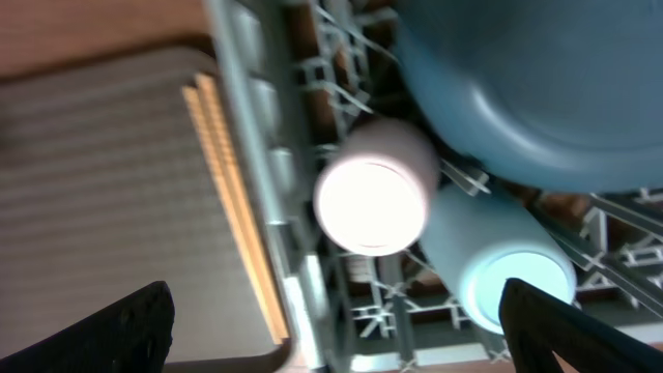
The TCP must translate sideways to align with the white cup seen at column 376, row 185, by 0.023 metres right.
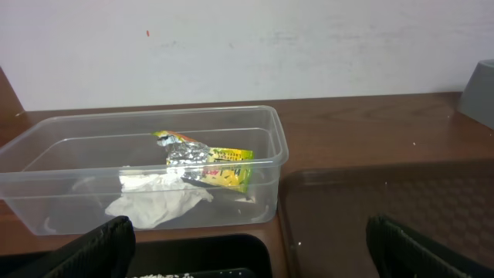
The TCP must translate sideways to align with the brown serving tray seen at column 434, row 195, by 0.243 metres right.
